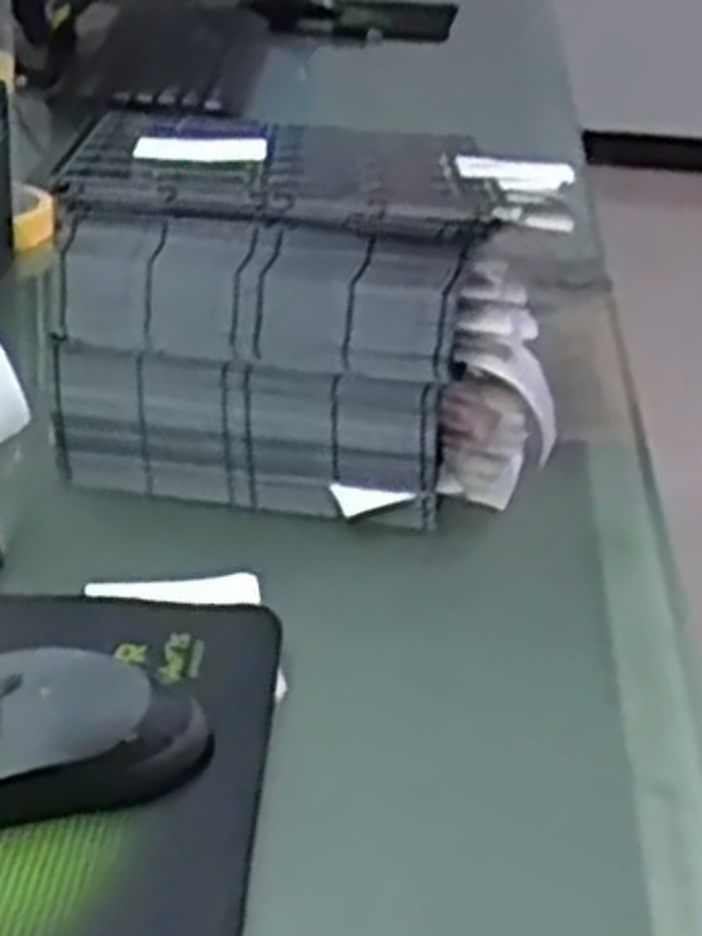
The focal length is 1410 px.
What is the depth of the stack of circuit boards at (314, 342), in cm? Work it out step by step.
Edges: (51, 322), (537, 322)
Actual size ≈ 21.8 cm
Size in pixels = 537 − 51 = 486 px
Depth = focal length × actual size / size in pixels = 1410 × 21.8 / 486 = 63.2 cm
